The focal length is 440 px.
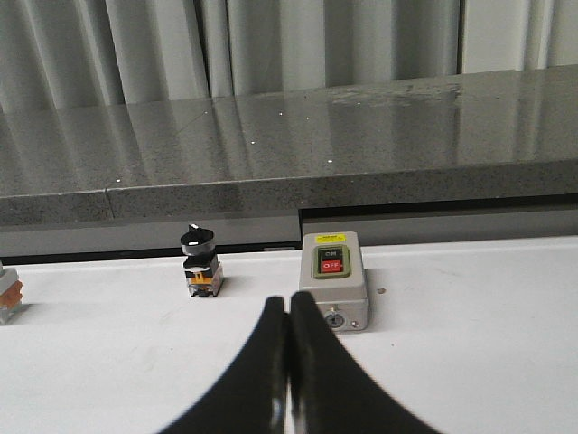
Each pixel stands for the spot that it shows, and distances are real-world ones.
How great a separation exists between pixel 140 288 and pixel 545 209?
0.46 metres

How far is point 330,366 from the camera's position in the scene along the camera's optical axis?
7.8 cm

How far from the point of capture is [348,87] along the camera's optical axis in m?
1.04

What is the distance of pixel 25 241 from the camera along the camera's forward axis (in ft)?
1.87

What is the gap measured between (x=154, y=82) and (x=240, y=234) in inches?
28.63

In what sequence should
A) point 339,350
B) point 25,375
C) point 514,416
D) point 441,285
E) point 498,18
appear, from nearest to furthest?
point 339,350 < point 514,416 < point 25,375 < point 441,285 < point 498,18

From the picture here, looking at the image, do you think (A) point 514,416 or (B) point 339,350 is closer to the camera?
(B) point 339,350

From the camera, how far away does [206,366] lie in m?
0.38

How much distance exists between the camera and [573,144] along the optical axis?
1.648 feet

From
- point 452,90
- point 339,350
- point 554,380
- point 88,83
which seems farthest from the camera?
point 88,83

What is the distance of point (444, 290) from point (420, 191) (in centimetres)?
11.2

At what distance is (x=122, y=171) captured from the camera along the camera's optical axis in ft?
1.92

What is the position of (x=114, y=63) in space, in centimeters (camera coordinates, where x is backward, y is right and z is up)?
(-110.0, -42.1, 35.0)

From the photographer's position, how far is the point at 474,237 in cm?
51.8

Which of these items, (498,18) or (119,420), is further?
(498,18)

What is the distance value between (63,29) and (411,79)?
841 mm

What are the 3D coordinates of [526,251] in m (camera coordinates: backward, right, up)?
(-0.484, 0.260, -0.049)

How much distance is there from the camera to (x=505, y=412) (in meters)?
0.30

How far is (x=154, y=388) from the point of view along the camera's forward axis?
359 mm

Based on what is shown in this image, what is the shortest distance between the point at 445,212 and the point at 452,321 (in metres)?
0.15

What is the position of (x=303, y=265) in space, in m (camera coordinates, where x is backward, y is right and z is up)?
(-0.412, 0.017, -0.055)

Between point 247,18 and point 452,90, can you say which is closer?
point 452,90

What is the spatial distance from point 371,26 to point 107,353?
3.007ft
